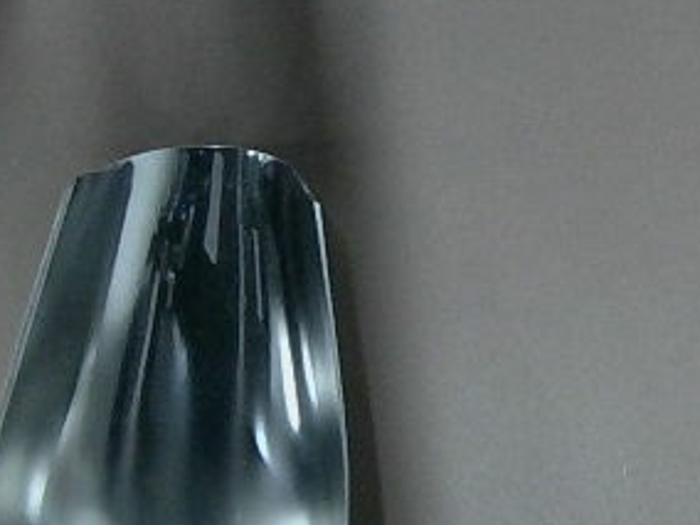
I want to know how far the spot at pixel (644, 439) is from the camera. In millimetres, please. Looks like 320 millimetres.
What depth does the camera see the steel scoop at (168, 417) at, in millimetres? Depth: 315 millimetres.
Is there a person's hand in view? No, there's no hand in view.
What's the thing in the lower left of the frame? It's a shiny, curved piece that looks like polished metal, narrower toward the top.
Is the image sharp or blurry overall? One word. Blurry
